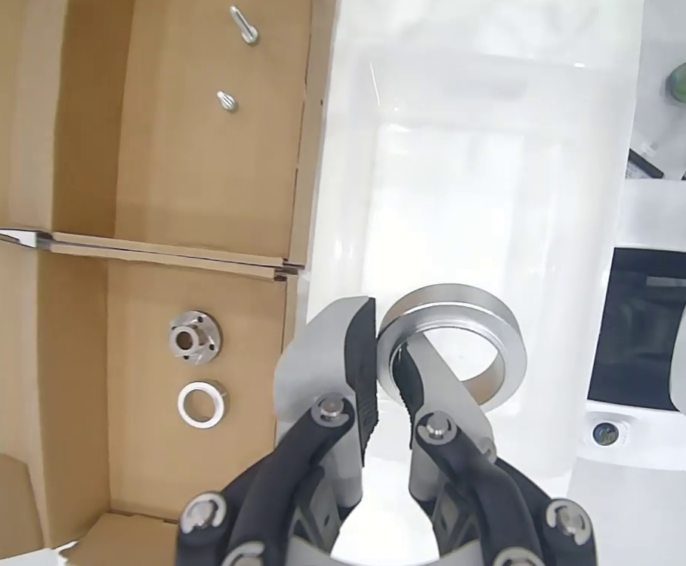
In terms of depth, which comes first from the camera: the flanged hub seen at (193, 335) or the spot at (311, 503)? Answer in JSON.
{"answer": "spot at (311, 503)"}

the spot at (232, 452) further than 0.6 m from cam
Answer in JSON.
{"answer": false}

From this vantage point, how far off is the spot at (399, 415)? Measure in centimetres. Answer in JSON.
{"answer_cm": 35.0}

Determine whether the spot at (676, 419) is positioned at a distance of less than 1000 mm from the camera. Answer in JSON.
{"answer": true}

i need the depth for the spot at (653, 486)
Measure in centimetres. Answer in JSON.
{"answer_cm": 90.1}

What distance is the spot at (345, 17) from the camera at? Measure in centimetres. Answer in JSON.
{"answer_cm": 36.2}

